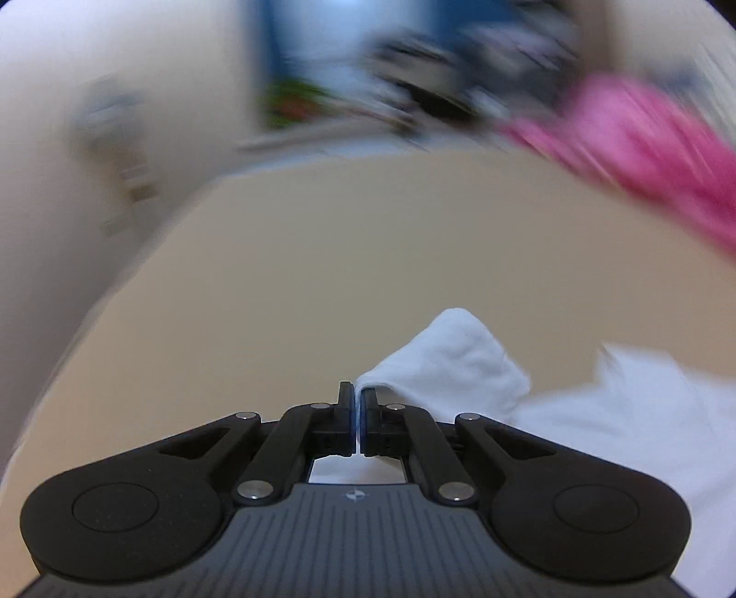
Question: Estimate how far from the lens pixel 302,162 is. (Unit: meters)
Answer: about 1.19 meters

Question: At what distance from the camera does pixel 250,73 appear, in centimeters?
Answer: about 153 centimeters

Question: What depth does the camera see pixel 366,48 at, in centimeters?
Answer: about 188 centimeters

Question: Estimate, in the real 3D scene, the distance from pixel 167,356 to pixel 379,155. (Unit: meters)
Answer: about 0.98 meters

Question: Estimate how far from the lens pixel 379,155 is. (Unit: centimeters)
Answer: about 111 centimeters

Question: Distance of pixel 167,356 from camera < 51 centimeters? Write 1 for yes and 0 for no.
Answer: 1

